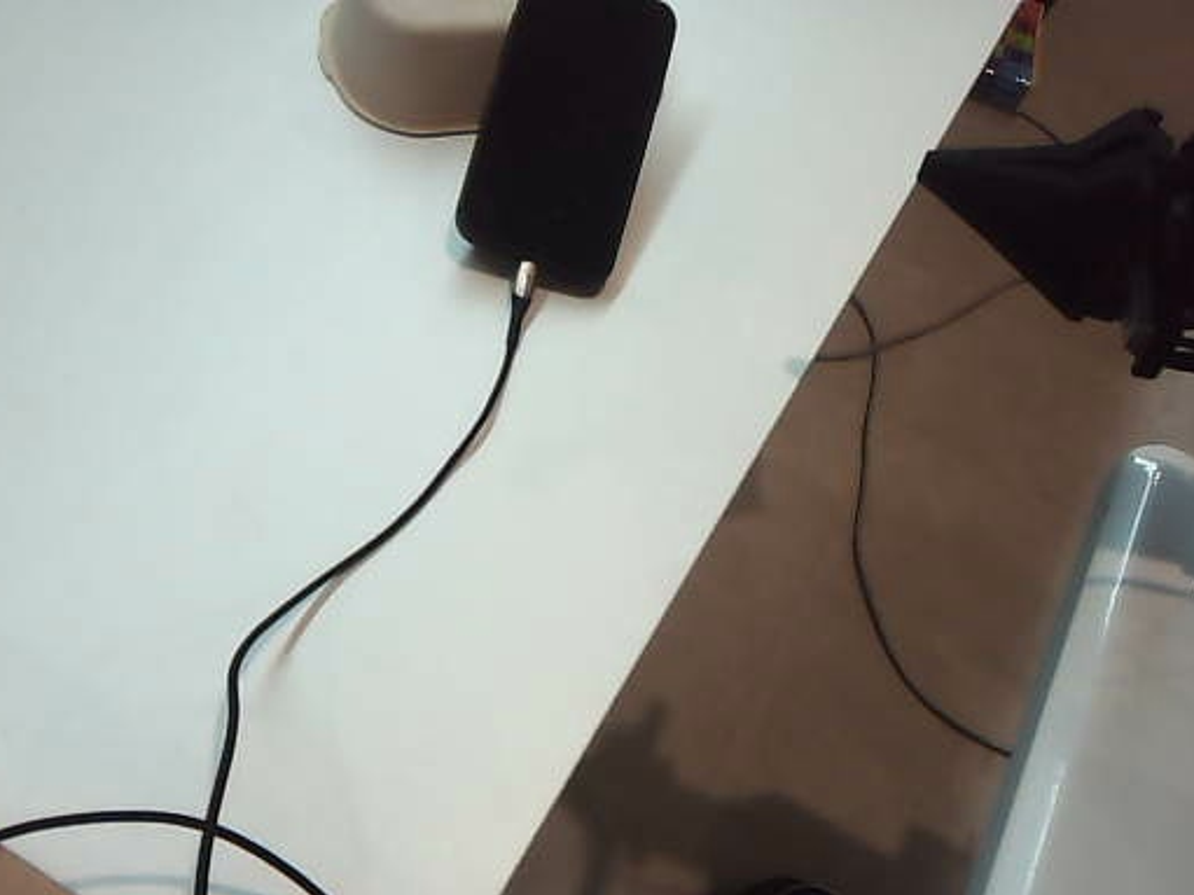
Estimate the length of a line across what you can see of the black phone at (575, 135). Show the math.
True span ≈ 8.1 cm
Opposite edges: (486, 111), (644, 154)
Span in pixels = √((644 − 486)² + (154 − 111)²) = 164 px
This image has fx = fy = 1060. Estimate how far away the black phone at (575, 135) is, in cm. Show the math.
Distance from the camera = focal length × true span / span in pixels = 1060 × 8.1 / 164 = 52.4 cm
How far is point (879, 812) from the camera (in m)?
1.231
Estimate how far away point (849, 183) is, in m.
0.612
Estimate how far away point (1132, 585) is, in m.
0.525
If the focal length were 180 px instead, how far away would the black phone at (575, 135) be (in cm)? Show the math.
Distance from the camera = focal length × true span / span in pixels = 180 × 8.1 / 164 = 8.9 cm
